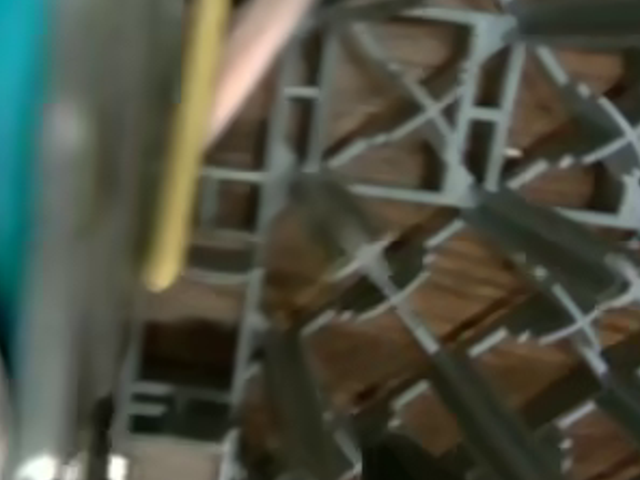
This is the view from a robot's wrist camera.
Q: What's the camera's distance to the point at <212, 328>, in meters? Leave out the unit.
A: 0.222
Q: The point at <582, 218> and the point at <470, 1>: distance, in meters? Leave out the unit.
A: 0.073
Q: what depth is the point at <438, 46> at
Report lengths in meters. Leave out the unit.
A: 0.208
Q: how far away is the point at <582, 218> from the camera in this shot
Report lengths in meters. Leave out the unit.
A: 0.227
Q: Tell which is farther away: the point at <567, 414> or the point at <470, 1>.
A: point at <567, 414>
